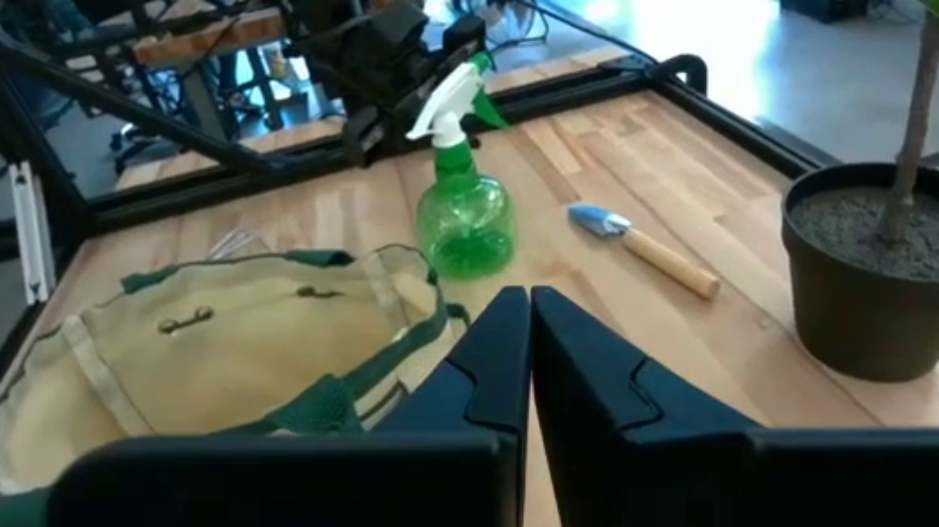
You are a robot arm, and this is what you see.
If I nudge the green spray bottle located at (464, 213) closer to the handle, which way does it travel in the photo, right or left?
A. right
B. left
A. right
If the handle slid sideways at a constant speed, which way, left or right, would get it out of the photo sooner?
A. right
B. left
A. right
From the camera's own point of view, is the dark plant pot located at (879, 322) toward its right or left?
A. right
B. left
A. right
